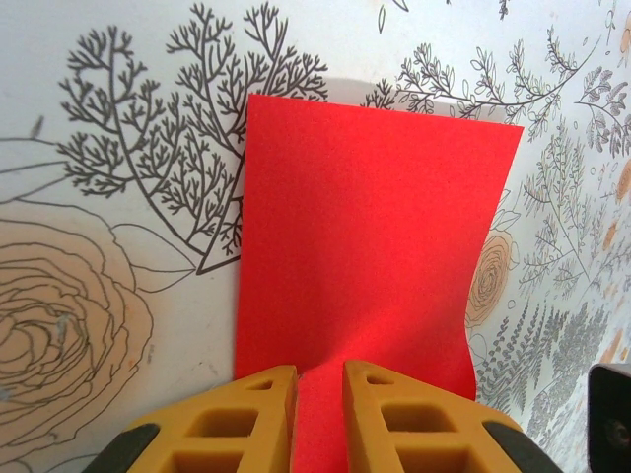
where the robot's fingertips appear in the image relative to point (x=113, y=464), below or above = above
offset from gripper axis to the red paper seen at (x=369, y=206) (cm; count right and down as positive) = 1.2, -3.8
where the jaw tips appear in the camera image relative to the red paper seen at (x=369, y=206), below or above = below
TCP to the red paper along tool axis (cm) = 1.7
